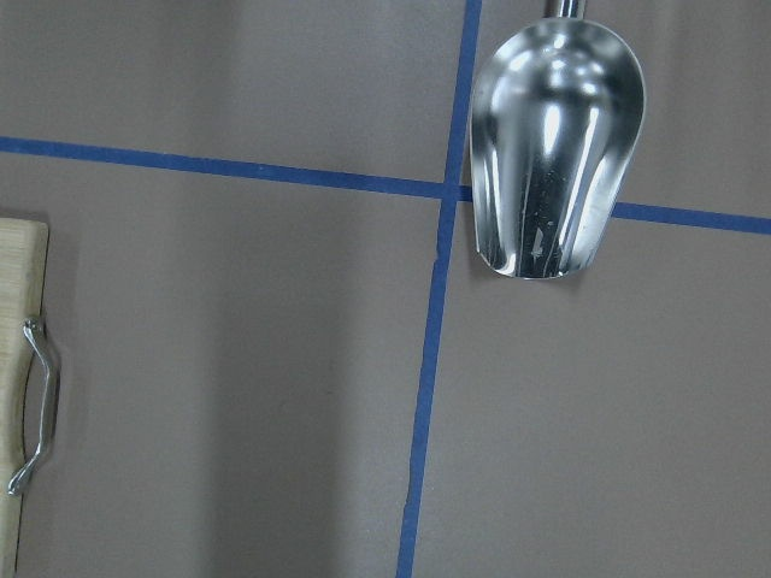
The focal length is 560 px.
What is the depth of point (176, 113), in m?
0.36
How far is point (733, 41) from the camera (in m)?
0.35
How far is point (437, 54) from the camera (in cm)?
35.7
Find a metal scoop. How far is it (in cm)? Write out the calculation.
Pixel: (558, 105)
Edge pixels: (471, 139), (636, 139)
Size in the image = 636 - 471 = 165 px
Physical size: about 9.3 cm
Distance = focal length * physical size / size in the image = 560 * 9.3 / 165 = 31.6 cm
